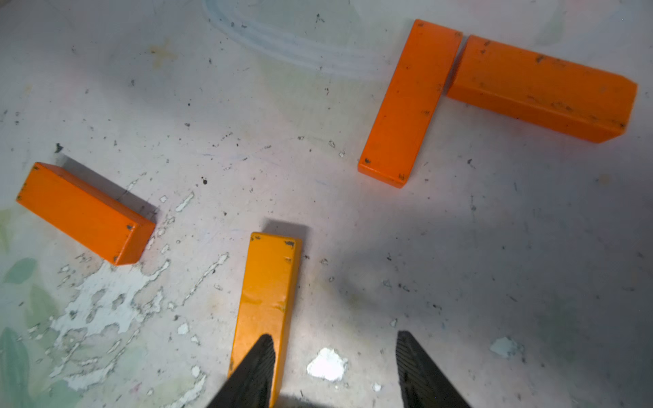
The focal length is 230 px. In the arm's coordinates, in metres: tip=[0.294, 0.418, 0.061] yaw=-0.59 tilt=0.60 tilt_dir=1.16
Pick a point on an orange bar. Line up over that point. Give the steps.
Orange bar: at (576, 99)
Where the gripper would land: (340, 311)
Error right in the image ≈ 0.128 m
Error up in the image ≈ 0.110 m
Image right, in the arm's axes = (cos(yaw), sin(yaw)) = (cos(-0.59), sin(-0.59)) = (0.831, -0.556)
Image up, in the arm's axes = (-sin(yaw), cos(yaw)) = (0.556, 0.831)
Move = error right × image right + error up × image up = 0.128 × (0.831, -0.556) + 0.110 × (0.556, 0.831) = (0.168, 0.020) m
Target = tip + move = (0.294, 0.418) + (0.168, 0.020) = (0.462, 0.438) m
Distance to move = √(0.168² + 0.020²) = 0.169 m
Already lined up (within 0.02 m)? 0.169 ≥ 0.02, so no
